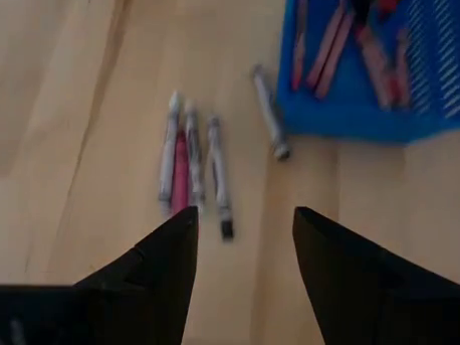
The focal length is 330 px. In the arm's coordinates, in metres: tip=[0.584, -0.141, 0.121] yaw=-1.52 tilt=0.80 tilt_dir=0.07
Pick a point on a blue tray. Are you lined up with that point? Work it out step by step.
Blue tray: at (434, 12)
Going straight down, the gripper lands at: (239, 270)
Offset right in the image ≈ 0.141 m
Offset up in the image ≈ 0.167 m
Image right, in the arm's axes = (cos(yaw), sin(yaw)) = (cos(-1.52), sin(-1.52)) = (0.051, -0.999)
Image up, in the arm's axes = (-sin(yaw), cos(yaw)) = (0.999, 0.051)
Move = offset right × image right + offset up × image up = 0.141 × (0.051, -0.999) + 0.167 × (0.999, 0.051) = (0.174, -0.132) m
New position = tip + move = (0.584, -0.141) + (0.174, -0.132) = (0.758, -0.273) m
Length of the move = √(0.174² + (-0.132)²) = 0.218 m
Lined up (within 0.02 m)? 0.218 ≥ 0.02, so no
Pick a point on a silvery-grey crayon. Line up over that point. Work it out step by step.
Silvery-grey crayon: at (278, 139)
Going straight down, the gripper lands at: (239, 270)
Offset right in the image ≈ 0.029 m
Offset up in the image ≈ 0.086 m
Image right, in the arm's axes = (cos(yaw), sin(yaw)) = (cos(-1.52), sin(-1.52)) = (0.051, -0.999)
Image up, in the arm's axes = (-sin(yaw), cos(yaw)) = (0.999, 0.051)
Move = offset right × image right + offset up × image up = 0.029 × (0.051, -0.999) + 0.086 × (0.999, 0.051) = (0.087, -0.025) m
New position = tip + move = (0.584, -0.141) + (0.087, -0.025) = (0.671, -0.166) m
Length of the move = √(0.087² + (-0.025)²) = 0.091 m
Lined up to begin with (within 0.02 m)? 0.091 ≥ 0.02, so no
